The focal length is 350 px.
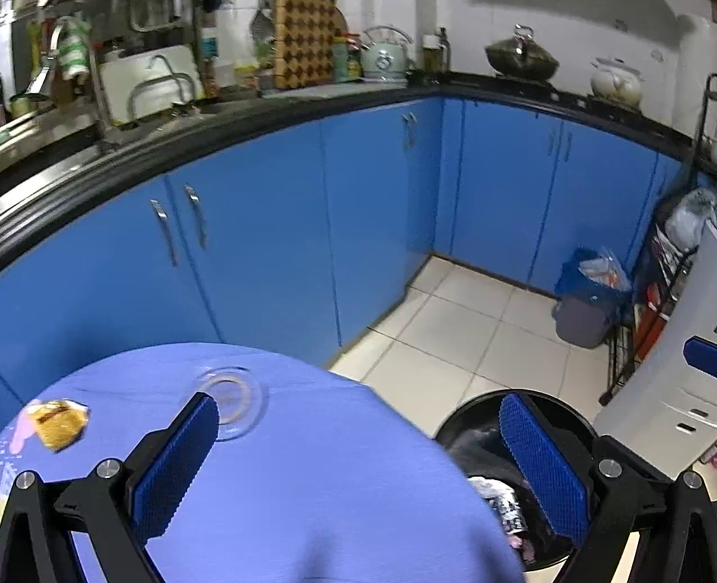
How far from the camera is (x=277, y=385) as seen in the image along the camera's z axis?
314 mm

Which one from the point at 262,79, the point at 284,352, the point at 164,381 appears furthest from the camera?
the point at 262,79

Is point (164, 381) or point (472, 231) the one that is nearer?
point (164, 381)

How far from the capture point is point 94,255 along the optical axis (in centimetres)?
37.3

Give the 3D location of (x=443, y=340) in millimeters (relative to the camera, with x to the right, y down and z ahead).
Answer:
(295, 169, 1171)

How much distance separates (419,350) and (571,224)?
748mm

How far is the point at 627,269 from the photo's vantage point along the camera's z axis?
100.4cm

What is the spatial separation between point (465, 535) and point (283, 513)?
0.134 meters

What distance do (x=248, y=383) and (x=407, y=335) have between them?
3.043ft

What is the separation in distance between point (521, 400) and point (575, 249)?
1.315 m

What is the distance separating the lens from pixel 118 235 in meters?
0.399

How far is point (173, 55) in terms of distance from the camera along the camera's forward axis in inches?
27.85

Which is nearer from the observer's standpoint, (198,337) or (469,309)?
(198,337)

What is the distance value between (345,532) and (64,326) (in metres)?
0.451

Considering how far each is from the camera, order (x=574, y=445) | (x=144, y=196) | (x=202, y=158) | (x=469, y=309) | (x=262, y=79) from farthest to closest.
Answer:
(x=469, y=309) → (x=262, y=79) → (x=202, y=158) → (x=144, y=196) → (x=574, y=445)

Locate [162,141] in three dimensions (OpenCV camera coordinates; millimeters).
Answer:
(-302, -234, 436)

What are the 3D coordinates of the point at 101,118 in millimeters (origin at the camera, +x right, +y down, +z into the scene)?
(-620, -426, 584)

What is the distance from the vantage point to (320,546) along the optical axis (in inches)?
7.61

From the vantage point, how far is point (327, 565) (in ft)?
0.595

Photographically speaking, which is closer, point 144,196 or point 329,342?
point 144,196

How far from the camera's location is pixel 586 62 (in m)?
0.991

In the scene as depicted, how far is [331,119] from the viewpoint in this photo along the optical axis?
693 millimetres

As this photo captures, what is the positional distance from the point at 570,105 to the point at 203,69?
1.248 m
